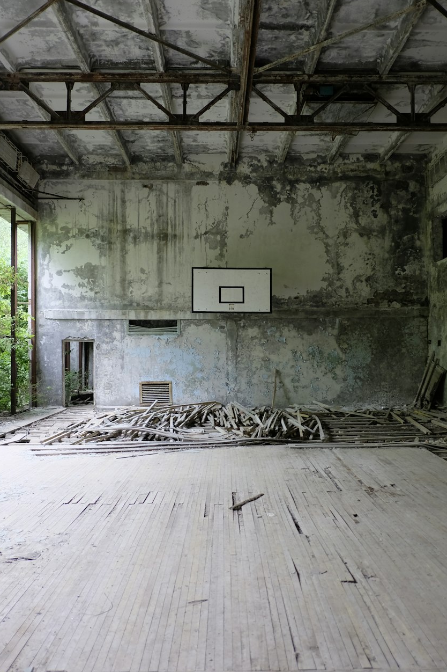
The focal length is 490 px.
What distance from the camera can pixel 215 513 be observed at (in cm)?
455

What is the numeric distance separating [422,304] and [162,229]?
6867mm

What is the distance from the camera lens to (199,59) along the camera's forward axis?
7025 millimetres

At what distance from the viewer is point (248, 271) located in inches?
478

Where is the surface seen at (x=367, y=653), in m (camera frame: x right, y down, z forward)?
(0.70, 1.54, 2.32)

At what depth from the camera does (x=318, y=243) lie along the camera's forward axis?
41.4ft

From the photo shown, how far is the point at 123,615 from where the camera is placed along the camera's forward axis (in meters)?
2.71

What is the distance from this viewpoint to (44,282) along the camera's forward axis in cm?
1264

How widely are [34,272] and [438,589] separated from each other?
38.6 feet

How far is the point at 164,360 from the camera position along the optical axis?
1241cm

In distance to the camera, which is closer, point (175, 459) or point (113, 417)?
point (175, 459)

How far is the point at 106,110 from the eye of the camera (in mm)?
9790

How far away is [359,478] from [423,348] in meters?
7.66

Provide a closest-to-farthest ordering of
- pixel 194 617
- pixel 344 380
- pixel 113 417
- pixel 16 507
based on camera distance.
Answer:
pixel 194 617 → pixel 16 507 → pixel 113 417 → pixel 344 380

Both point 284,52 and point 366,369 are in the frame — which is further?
point 366,369

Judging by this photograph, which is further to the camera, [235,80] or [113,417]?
[113,417]

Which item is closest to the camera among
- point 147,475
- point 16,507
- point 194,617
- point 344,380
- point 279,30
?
point 194,617

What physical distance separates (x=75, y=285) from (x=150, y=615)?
10.8m

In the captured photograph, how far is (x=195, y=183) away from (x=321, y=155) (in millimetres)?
3214

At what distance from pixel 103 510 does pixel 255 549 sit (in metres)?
1.72

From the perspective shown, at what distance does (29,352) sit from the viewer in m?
12.4

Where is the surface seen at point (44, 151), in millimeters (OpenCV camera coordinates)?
(-4333, -4456, 12287)

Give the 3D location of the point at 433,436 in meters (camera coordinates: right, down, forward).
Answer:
(3.64, 1.73, 8.37)
